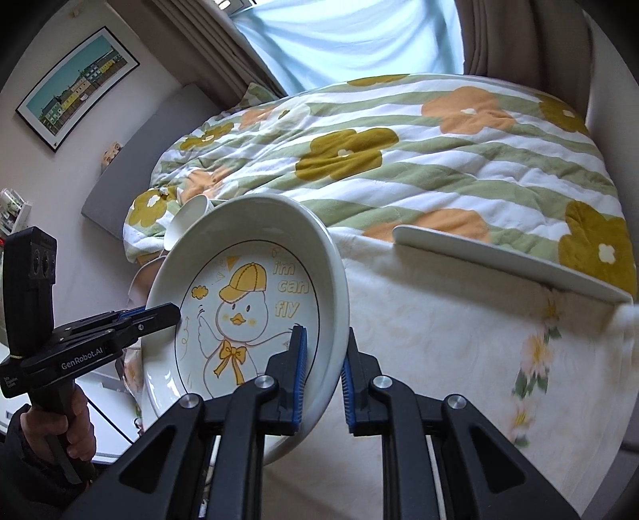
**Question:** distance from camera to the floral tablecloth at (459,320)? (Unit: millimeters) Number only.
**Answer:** 182

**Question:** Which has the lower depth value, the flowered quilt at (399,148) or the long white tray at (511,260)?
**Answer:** long white tray

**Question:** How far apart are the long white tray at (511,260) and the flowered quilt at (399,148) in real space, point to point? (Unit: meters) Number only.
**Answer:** 0.497

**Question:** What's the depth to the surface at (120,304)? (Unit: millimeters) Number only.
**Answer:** 1111

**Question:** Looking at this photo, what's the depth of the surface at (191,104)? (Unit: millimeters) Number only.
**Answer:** 1148

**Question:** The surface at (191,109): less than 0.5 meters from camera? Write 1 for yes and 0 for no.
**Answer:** 0

